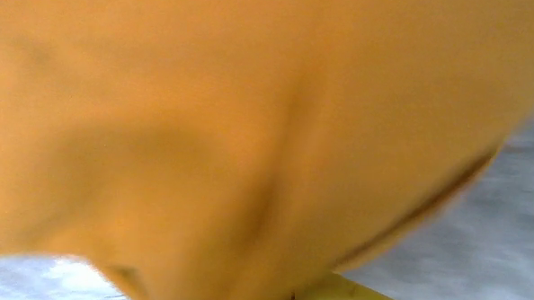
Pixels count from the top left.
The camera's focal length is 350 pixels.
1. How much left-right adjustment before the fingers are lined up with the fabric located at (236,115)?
Something like 1.7 cm to the left.
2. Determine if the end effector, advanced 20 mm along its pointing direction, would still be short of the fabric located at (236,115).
Yep
